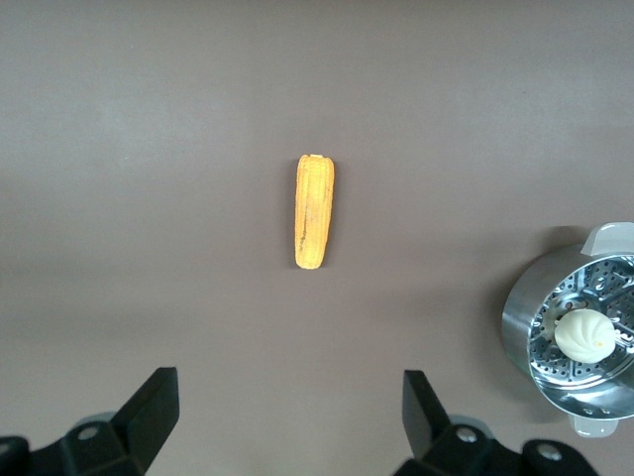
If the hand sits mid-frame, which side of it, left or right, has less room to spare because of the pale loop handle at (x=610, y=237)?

right

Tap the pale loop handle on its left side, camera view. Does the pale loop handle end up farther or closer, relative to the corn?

farther

